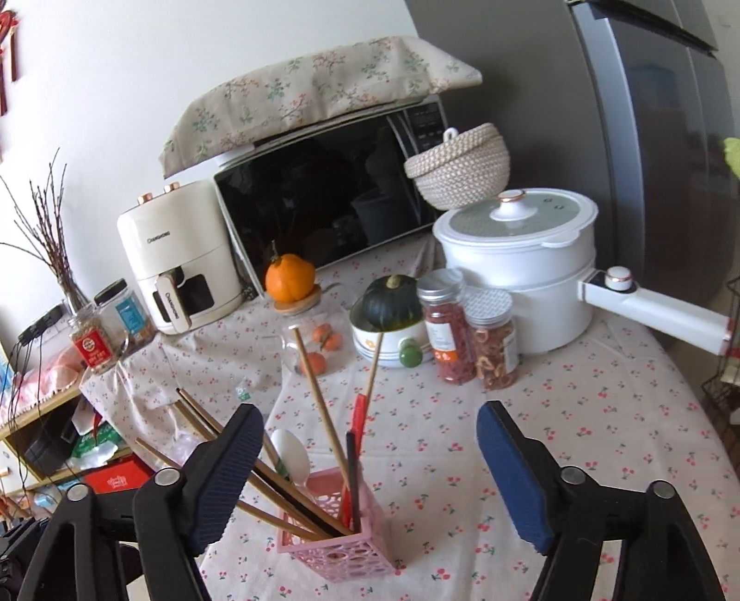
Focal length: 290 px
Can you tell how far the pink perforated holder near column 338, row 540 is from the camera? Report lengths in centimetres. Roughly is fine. The camera is 21 cm from the pink perforated holder near column 338, row 540.
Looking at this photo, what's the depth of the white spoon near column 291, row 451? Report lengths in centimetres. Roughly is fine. The depth is 26 cm.
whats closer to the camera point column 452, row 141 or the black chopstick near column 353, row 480 Should be the black chopstick near column 353, row 480.
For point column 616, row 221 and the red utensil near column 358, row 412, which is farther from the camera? Point column 616, row 221, I'd say.
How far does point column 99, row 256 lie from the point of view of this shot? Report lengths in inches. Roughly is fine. I'd say 29 in.
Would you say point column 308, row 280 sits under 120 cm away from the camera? yes
